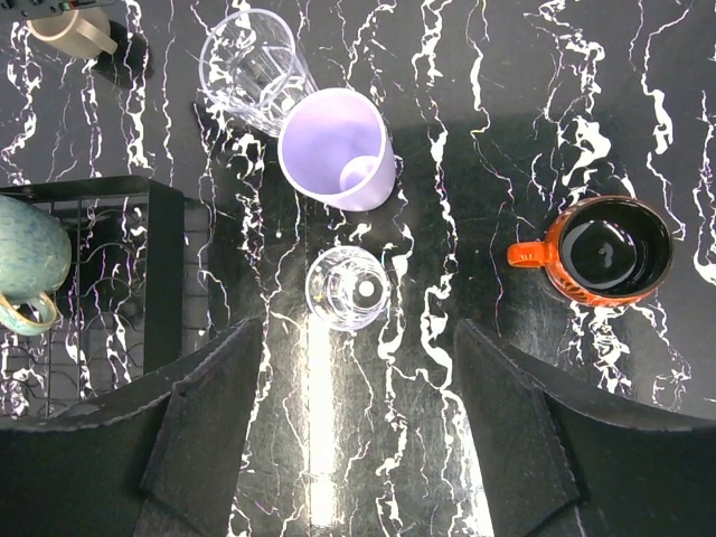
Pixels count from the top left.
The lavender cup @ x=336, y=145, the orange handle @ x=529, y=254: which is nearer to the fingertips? the orange handle
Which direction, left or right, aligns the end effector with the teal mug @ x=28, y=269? left
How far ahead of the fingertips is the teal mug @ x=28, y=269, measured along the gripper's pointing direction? approx. 18.1 centimetres
